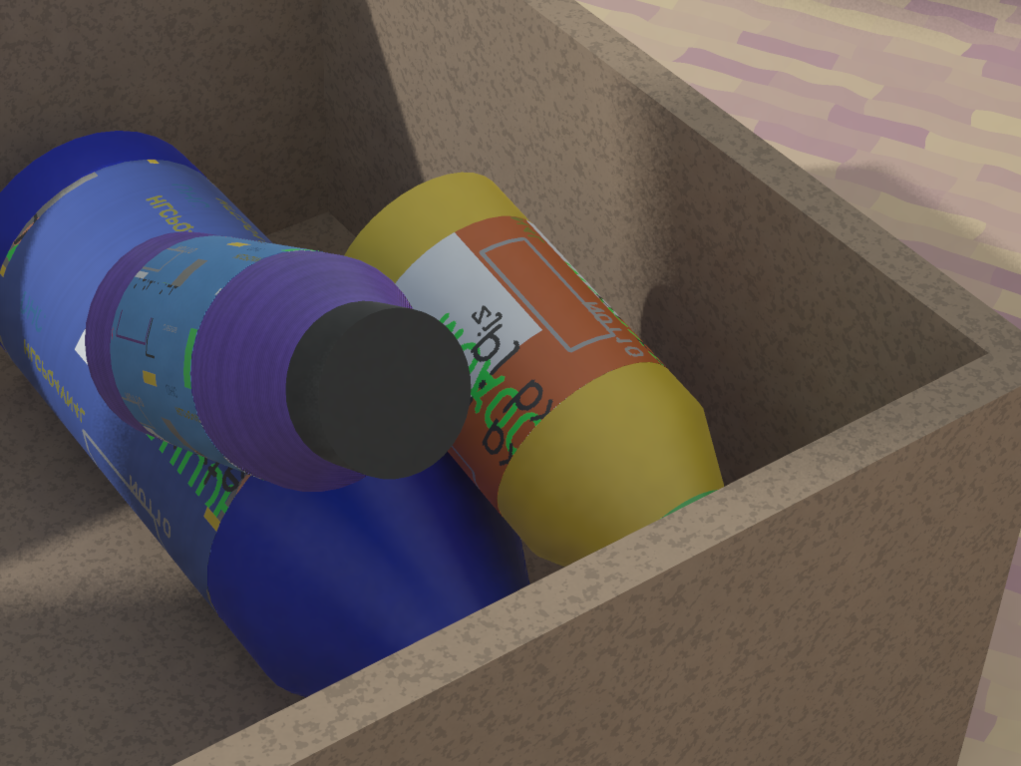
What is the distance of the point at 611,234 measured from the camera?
493 mm

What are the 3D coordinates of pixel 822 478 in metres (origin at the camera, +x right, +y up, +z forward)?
(0.055, -0.017, 0.371)

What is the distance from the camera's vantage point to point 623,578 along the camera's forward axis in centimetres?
35.1

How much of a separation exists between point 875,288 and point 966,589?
0.209ft

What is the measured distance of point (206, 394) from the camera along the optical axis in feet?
1.26

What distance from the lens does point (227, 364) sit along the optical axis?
14.89 inches

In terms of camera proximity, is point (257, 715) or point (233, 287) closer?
point (233, 287)

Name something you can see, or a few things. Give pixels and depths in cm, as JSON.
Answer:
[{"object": "bottle", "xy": [275, 361], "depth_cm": 37.3}]

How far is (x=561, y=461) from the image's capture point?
0.41 meters

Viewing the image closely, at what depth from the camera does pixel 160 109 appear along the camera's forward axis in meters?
0.56

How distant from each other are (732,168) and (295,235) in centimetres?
19.8

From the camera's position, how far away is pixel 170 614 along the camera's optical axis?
499mm

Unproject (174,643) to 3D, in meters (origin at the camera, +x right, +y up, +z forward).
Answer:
(-0.078, -0.061, 0.492)

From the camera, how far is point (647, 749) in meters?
0.38

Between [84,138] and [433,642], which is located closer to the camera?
[433,642]

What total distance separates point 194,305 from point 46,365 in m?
0.12

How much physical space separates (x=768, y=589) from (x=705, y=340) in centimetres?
11.0

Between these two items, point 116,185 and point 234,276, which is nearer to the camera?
point 234,276
